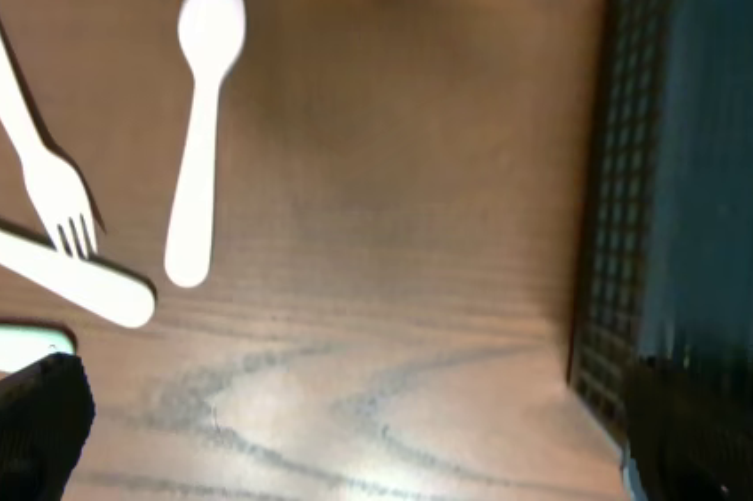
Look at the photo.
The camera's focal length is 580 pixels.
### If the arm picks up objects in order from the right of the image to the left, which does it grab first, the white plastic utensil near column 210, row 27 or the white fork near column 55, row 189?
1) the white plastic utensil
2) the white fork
1

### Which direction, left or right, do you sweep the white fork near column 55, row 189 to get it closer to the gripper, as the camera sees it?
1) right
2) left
1

